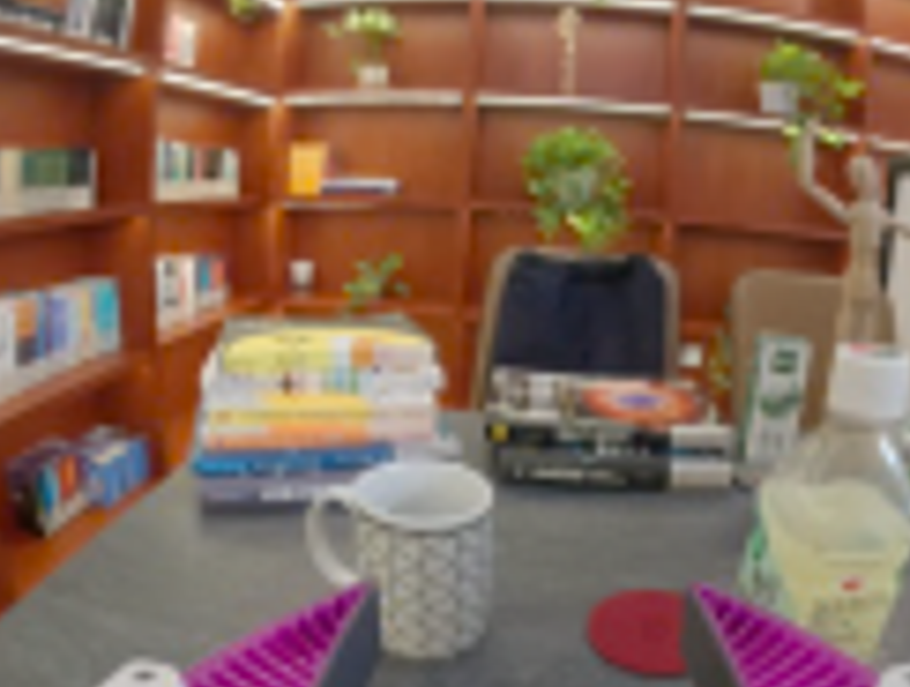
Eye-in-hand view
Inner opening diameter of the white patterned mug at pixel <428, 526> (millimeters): 74
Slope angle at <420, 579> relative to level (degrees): 89
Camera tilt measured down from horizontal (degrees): 14
